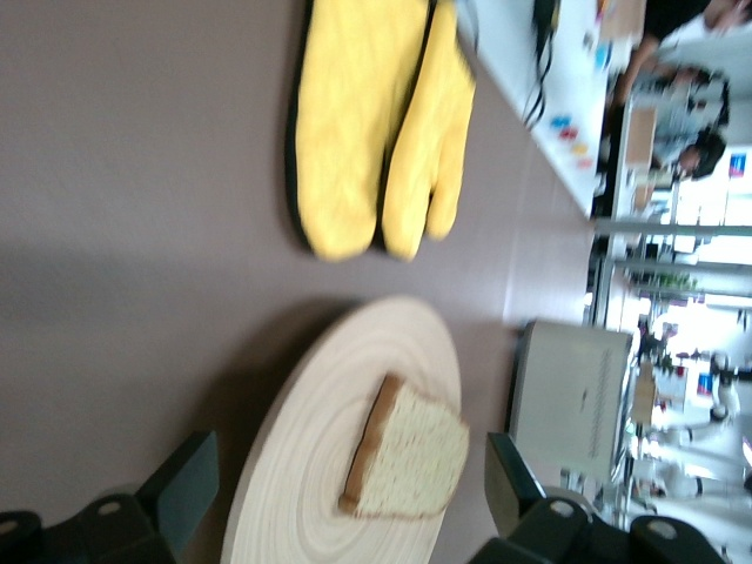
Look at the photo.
### In the wrist camera image, what side-to-side and up-down translation aligns the tool tip with the light wooden plate seen at 286,517? Reply in plain English.
Getting the TCP in line with the light wooden plate seen at 286,517 takes 50 mm left and 97 mm down.

### left or right of the gripper, the bread seen at 411,455? Reply in plain English.
Horizontally, the bread seen at 411,455 is offset from the gripper to the right.

### how far do I still have to push forward to be even with the bread seen at 411,455
Reply in plain English.
Along where the gripper points, the separation between its tips and the bread seen at 411,455 is 225 mm.

### how much further forward from the gripper tips to the light wooden plate seen at 286,517
Reply in plain English.
The approach-axis offset between the TCP and the light wooden plate seen at 286,517 is 119 mm.

